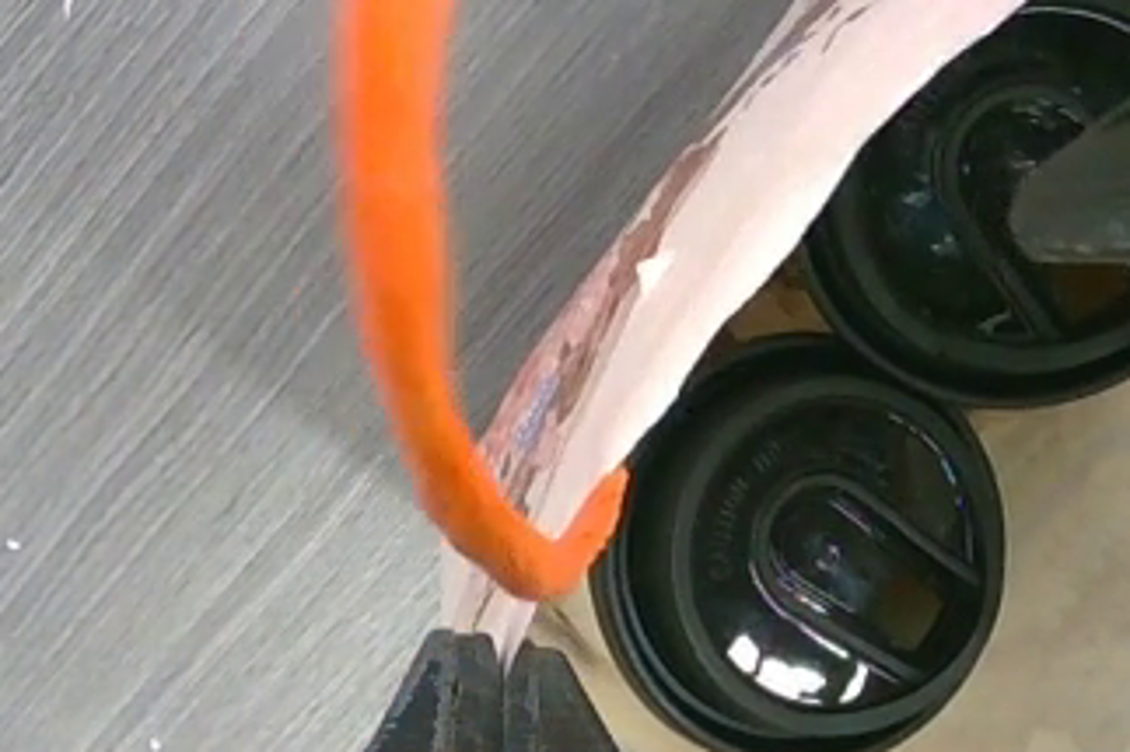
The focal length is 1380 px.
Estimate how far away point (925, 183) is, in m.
0.25
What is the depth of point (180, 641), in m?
0.41
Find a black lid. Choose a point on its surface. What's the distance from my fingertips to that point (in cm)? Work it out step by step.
Where the fingertips would meet: at (496, 658), depth ≈ 14.9 cm
Black lid: at (799, 571), depth ≈ 26.6 cm
Forward = object depth - fingertip depth = 26.6 - 14.9 = 11.7 cm
Right of the fingertips ≈ 5.6 cm
Down from the fingertips ≈ -0.2 cm
Straight-line distance = sqrt(forward^2 + right^2 + down^2) = sqrt(11.7^2 + 5.6^2 + (-0.2)^2) = 13.0 cm
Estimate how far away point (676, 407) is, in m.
0.27
